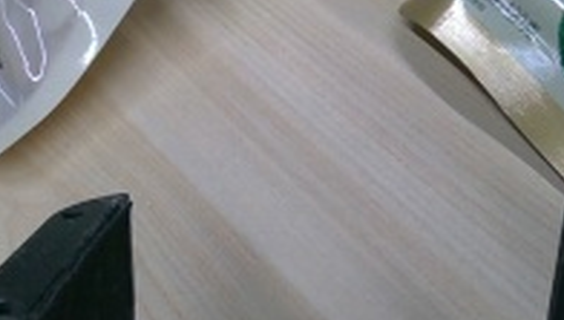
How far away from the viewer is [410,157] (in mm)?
149

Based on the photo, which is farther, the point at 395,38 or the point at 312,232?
the point at 395,38

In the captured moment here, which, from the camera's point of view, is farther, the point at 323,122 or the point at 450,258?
the point at 323,122

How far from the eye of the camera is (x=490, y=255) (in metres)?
0.14

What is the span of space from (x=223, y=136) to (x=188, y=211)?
2.2cm

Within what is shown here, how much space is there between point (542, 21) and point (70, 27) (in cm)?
12.0

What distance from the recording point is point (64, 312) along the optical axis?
2.76 inches

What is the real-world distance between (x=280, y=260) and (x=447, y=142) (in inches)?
1.93

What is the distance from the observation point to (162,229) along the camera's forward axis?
148 mm

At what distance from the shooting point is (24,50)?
0.17 meters

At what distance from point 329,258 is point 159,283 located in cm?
3.9

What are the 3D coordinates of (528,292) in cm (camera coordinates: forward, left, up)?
(13.0, -5.2, -2.8)

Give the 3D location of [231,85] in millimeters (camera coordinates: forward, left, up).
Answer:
(166, 13, 20)

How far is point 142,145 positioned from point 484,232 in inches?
3.38

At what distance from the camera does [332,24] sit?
17.2cm

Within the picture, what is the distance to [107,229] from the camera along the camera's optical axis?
8.5 centimetres

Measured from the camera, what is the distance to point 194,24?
0.18 meters

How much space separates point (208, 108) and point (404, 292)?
6.9 centimetres

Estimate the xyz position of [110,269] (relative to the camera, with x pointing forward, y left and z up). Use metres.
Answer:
(0.086, 0.024, -0.015)

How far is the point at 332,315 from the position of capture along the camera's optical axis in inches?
5.24

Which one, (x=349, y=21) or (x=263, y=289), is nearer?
(x=263, y=289)
